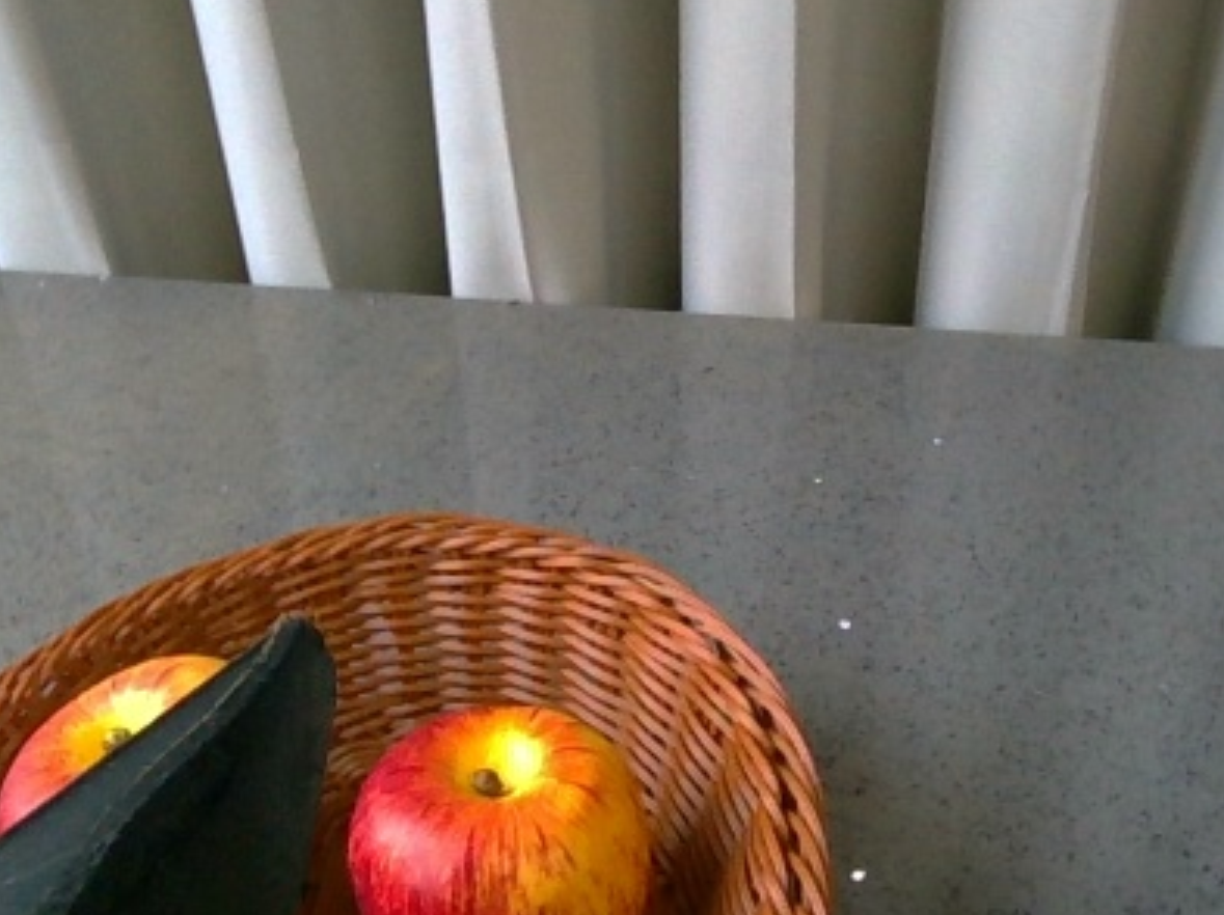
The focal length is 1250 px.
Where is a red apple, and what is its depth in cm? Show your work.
Position in the image: (496, 857)
Endpoints: (347, 863), (655, 863)
Span in pixels = 655 - 347 = 308 px
Real span ≈ 7.4 cm
Depth = focal length * real span / span in pixels = 1250 * 7.4 / 308 = 30.0 cm
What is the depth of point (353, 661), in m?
0.404
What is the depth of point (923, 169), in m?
0.683
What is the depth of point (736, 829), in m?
0.323
